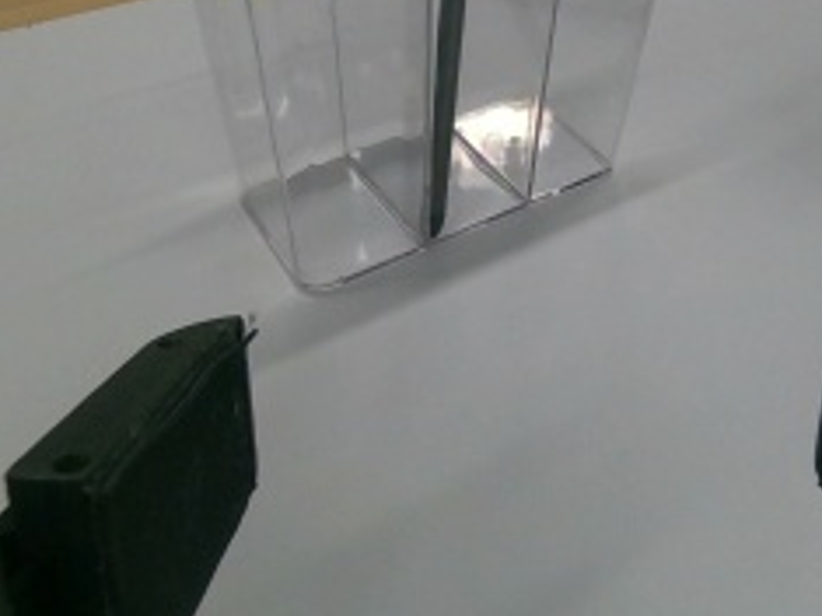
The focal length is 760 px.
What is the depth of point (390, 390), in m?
0.216
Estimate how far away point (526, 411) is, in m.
0.213
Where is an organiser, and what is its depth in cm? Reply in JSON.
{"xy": [424, 50], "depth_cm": 19.6}
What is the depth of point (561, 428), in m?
0.210
